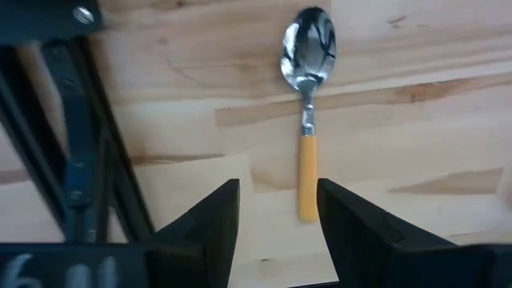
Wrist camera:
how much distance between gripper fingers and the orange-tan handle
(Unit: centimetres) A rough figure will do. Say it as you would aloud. fourteen centimetres
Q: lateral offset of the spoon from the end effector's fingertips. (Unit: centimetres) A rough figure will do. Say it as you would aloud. three centimetres right
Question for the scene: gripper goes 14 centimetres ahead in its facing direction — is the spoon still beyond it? no
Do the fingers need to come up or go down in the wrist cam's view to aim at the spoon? up
